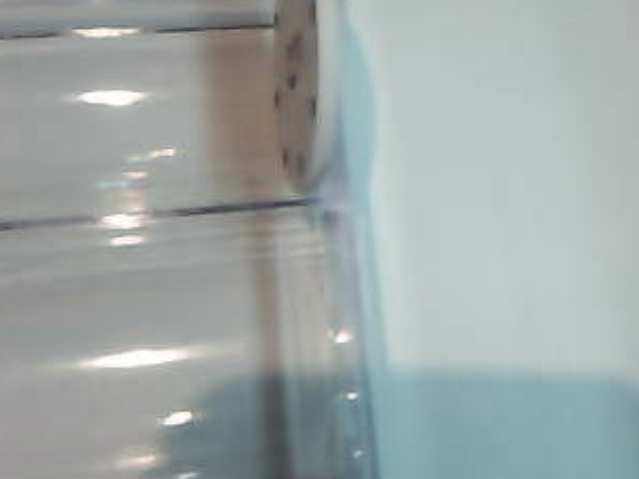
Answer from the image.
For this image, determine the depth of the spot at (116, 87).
16.5 cm.
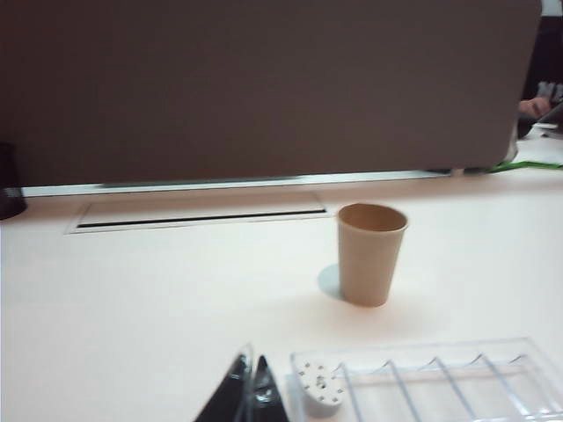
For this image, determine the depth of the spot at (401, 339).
37.1 cm.
